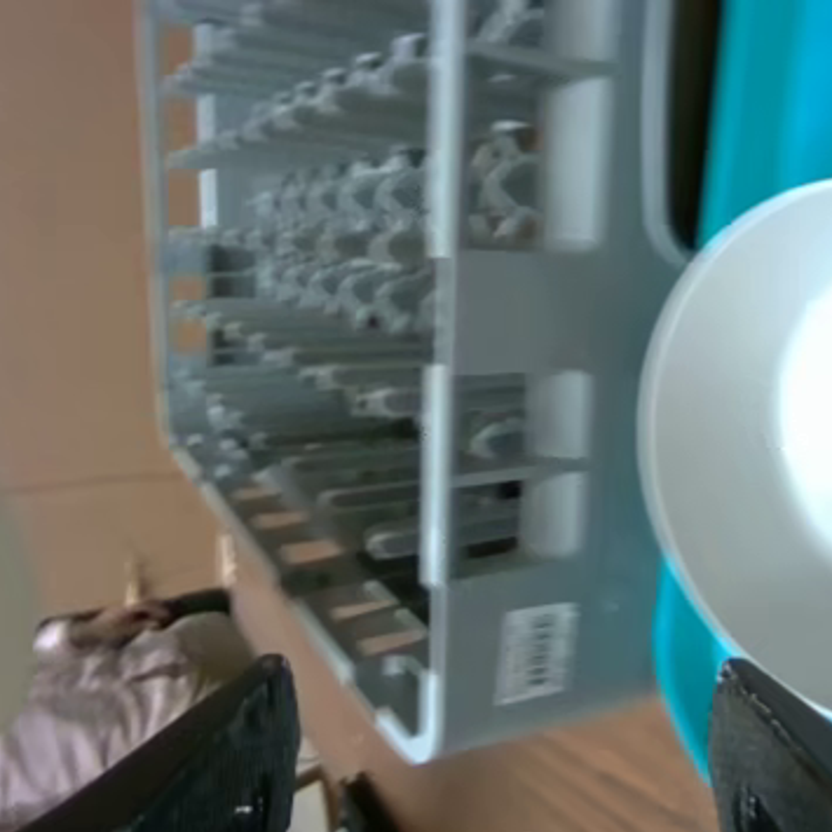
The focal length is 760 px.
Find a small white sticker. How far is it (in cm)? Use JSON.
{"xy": [535, 657], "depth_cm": 24.4}
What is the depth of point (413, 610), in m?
0.337
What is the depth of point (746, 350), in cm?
21.5
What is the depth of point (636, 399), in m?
0.242
